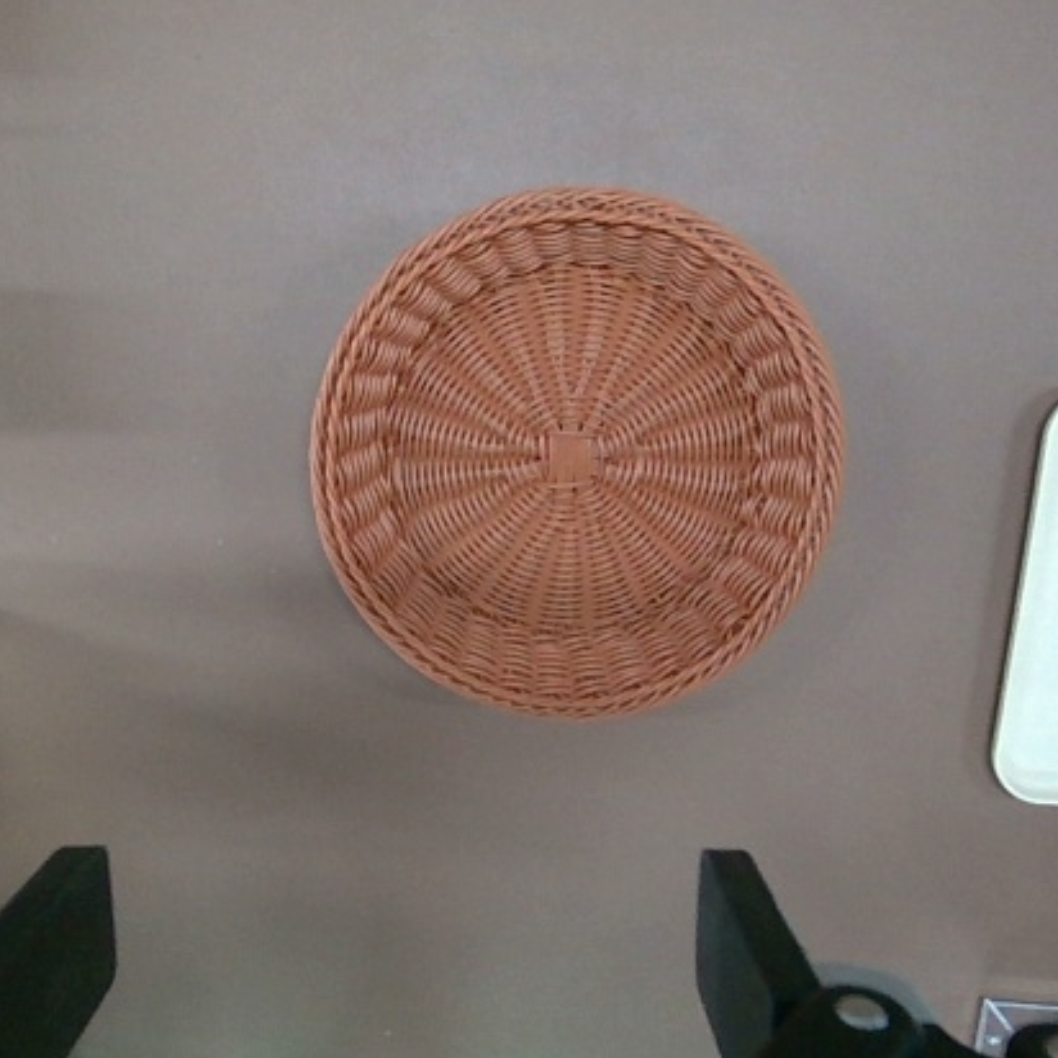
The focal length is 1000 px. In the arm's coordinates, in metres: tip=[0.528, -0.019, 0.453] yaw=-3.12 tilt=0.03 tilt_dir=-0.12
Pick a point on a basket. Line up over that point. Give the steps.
Basket: at (576, 450)
Going straight down, the gripper lands at: (483, 513)
Offset right in the picture ≈ 0.055 m
Offset up in the picture ≈ 0.038 m
Picture right, in the arm's axes = (cos(yaw), sin(yaw)) = (cos(-3.12), sin(-3.12)) = (-1.000, -0.022)
Picture up, in the arm's axes = (-sin(yaw), cos(yaw)) = (0.022, -1.000)
Move = offset right × picture right + offset up × picture up = 0.055 × (-1.000, -0.022) + 0.038 × (0.022, -1.000) = (-0.054, -0.039) m
Goal = tip + move = (0.528, -0.019) + (-0.054, -0.039) = (0.474, -0.058) m
Distance to move = √((-0.054)² + (-0.039)²) = 0.067 m
Lined up to begin with (within 0.02 m)? 0.067 ≥ 0.02, so no
